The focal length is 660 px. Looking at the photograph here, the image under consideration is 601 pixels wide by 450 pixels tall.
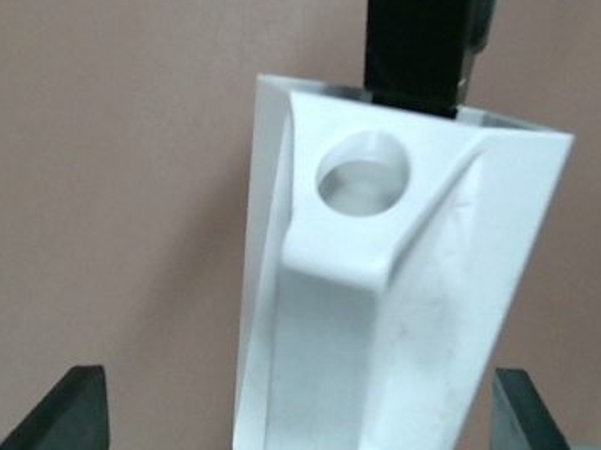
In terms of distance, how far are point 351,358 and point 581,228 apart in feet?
1.542

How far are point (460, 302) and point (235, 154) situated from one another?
37.4 centimetres

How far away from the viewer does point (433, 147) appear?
0.678 feet

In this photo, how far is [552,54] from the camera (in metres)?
0.621

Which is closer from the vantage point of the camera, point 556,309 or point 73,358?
point 73,358

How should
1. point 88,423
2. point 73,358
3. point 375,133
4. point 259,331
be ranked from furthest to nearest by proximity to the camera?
point 73,358 > point 259,331 > point 375,133 > point 88,423

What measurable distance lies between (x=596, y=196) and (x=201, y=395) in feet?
1.329

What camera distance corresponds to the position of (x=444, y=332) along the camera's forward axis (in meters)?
0.227

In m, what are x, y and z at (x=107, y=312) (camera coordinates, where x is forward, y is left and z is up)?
(0.546, 0.155, -0.069)

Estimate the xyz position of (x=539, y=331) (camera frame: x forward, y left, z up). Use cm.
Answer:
(59.4, -21.8, -9.6)

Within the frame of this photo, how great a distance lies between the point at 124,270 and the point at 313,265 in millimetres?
383

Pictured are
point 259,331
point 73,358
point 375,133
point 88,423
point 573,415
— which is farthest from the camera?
point 573,415

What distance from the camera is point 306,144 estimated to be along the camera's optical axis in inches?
8.29

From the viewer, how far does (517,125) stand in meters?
0.228

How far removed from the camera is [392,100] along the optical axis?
0.243 meters

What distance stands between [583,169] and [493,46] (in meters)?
0.148

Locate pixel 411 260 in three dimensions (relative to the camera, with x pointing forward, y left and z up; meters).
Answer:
(0.210, -0.036, -0.011)

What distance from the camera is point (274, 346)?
0.225 m

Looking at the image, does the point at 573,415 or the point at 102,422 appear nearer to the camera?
the point at 102,422

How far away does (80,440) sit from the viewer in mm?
143

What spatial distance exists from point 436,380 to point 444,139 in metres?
0.087

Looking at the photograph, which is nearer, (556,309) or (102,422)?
(102,422)

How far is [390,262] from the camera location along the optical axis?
19.6 cm
